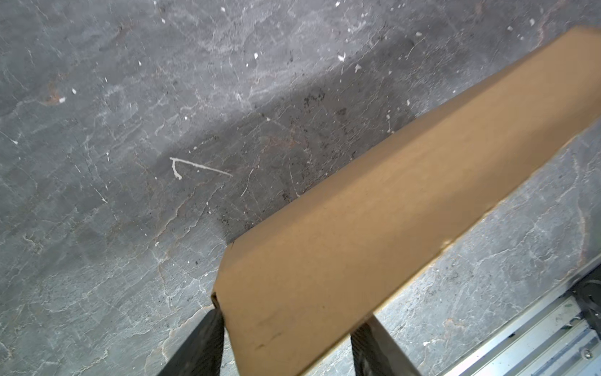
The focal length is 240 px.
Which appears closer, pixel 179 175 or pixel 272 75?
pixel 179 175

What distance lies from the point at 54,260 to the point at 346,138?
333 mm

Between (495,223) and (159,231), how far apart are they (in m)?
0.41

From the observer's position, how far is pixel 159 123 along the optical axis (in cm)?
26.3

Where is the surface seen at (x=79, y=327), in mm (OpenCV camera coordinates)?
(-212, 125, 223)

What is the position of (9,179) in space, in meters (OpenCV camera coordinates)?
(-0.290, -0.008, 0.227)

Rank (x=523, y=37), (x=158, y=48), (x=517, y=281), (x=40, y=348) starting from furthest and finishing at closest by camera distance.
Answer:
(x=523, y=37) → (x=517, y=281) → (x=158, y=48) → (x=40, y=348)

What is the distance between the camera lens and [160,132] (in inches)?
10.32

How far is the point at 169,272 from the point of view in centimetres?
24.5

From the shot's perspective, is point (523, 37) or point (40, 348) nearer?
point (40, 348)

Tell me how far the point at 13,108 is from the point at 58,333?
0.22 meters

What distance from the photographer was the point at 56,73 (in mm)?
249

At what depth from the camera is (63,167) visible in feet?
0.78

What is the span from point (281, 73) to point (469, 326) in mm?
369

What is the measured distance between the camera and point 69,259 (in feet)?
0.75

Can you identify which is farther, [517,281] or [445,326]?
[517,281]

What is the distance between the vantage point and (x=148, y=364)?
231mm

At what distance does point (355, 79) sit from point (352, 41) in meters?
0.05

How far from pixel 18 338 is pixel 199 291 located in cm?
16.2

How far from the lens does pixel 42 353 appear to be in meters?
0.21

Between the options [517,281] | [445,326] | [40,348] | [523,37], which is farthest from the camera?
[523,37]

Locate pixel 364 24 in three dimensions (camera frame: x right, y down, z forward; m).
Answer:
(0.087, -0.210, 0.336)

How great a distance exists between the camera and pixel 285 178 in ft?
0.93
